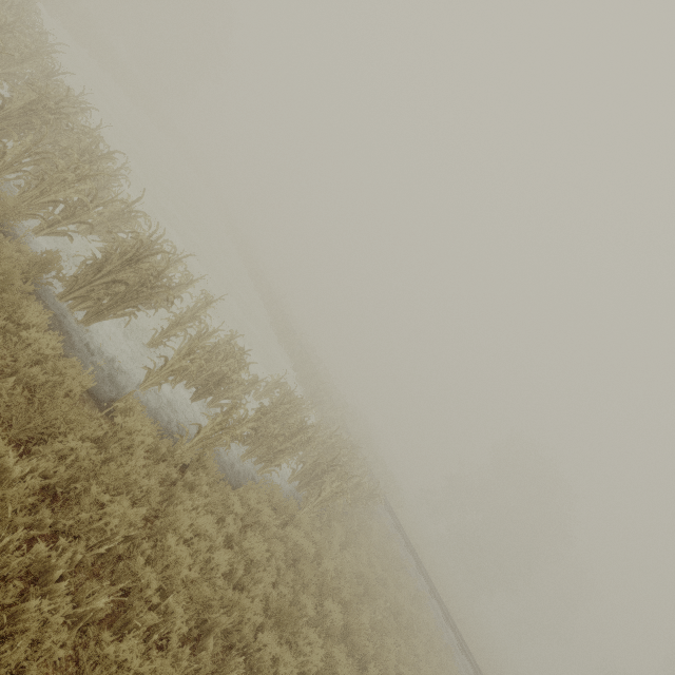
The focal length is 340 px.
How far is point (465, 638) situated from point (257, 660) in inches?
995

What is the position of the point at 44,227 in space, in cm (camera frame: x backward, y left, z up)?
(-605, 524, 197)

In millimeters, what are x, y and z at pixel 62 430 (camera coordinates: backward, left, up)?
(-3914, 3186, -1082)

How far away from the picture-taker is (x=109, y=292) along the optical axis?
6.32 meters

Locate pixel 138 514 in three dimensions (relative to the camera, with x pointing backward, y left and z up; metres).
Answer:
(-4.34, 2.56, -2.27)

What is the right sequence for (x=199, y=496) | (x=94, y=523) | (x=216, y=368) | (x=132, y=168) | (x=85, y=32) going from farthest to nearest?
(x=85, y=32) > (x=132, y=168) > (x=216, y=368) > (x=199, y=496) > (x=94, y=523)

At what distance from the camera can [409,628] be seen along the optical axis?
11.9m

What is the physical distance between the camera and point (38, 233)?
21.7ft

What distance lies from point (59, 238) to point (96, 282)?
268 cm

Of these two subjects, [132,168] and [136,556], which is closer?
[136,556]

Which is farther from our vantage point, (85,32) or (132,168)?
(85,32)

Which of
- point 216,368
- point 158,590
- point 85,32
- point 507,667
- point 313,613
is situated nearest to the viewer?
point 158,590

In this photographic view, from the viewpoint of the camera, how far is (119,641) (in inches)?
144

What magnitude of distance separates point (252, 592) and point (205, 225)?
1325 inches

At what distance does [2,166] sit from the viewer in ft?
18.7

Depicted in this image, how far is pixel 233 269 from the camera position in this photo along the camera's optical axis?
108 feet

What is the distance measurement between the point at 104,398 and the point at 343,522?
31.3ft

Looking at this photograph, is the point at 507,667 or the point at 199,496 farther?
the point at 507,667

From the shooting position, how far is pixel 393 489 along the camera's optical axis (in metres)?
27.4

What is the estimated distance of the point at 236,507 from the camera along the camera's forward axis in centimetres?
654
